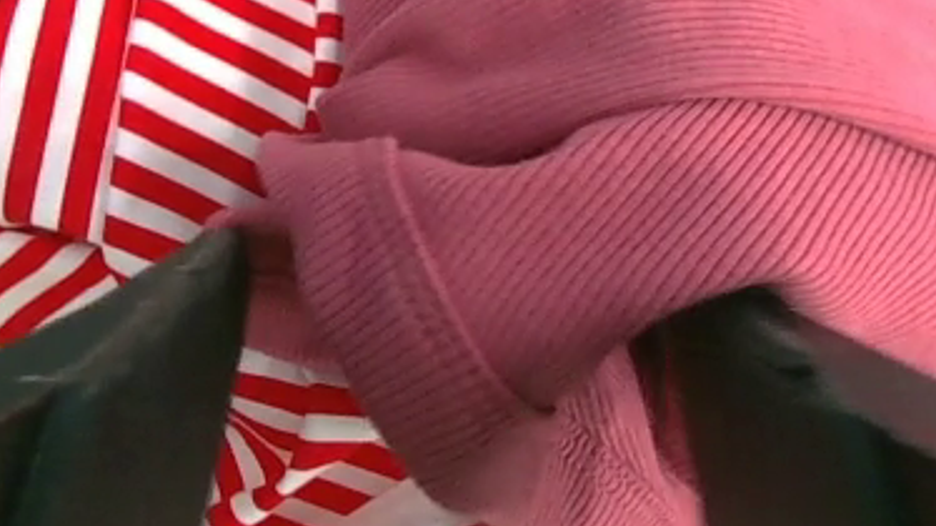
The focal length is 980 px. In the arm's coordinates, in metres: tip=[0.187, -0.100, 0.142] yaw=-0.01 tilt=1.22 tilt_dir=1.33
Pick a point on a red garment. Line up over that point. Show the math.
Red garment: at (661, 71)
Where the gripper would land: (456, 263)
Error right in the picture ≈ 0.007 m
Error up in the picture ≈ 0.021 m
Picture right, in the arm's axes = (cos(yaw), sin(yaw)) = (cos(-0.01), sin(-0.01)) = (1.000, -0.010)
Picture up, in the arm's axes = (-sin(yaw), cos(yaw)) = (0.010, 1.000)
Move = error right × picture right + error up × picture up = 0.007 × (1.000, -0.010) + 0.021 × (0.010, 1.000) = (0.007, 0.021) m
Target = tip + move = (0.187, -0.100) + (0.007, 0.021) = (0.194, -0.079) m
Distance to move = √(0.007² + 0.021²) = 0.022 m
Lined up before the move (within 0.02 m)? 0.022 ≥ 0.02, so no
